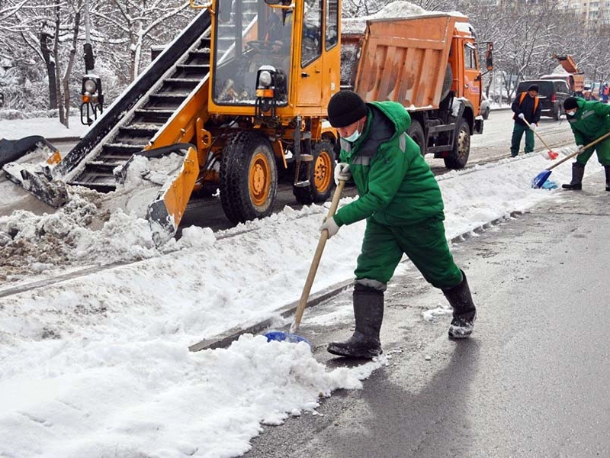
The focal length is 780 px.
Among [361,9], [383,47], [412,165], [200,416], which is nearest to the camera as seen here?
[200,416]

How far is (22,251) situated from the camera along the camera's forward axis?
6.64 metres

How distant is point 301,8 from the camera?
8.70 metres

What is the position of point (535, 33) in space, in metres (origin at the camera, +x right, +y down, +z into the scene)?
(16.00, -13.57, 54.35)

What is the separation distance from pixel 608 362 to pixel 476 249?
11.1ft

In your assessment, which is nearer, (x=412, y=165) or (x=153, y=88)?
(x=412, y=165)

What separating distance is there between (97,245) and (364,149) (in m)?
3.04

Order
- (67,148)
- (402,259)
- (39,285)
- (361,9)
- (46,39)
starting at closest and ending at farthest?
(39,285) → (402,259) → (67,148) → (46,39) → (361,9)

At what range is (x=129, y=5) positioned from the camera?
2798cm

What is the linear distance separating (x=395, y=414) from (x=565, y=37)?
64.1 m

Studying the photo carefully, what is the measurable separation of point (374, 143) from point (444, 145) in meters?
10.2

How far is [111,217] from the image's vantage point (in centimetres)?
688

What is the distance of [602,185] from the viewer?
1266cm

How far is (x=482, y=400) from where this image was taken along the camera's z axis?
4105mm

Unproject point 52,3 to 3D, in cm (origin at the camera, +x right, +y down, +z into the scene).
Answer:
(-878, -785, 2704)

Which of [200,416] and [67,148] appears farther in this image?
[67,148]

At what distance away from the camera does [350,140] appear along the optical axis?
15.0 ft

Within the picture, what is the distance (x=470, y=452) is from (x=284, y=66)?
5964 millimetres

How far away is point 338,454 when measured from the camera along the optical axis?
348 centimetres

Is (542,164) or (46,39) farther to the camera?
(46,39)

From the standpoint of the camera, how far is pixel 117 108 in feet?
29.3

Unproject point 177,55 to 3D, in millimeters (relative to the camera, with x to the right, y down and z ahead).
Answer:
(-1562, -2121, 9508)

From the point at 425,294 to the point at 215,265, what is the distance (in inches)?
68.2
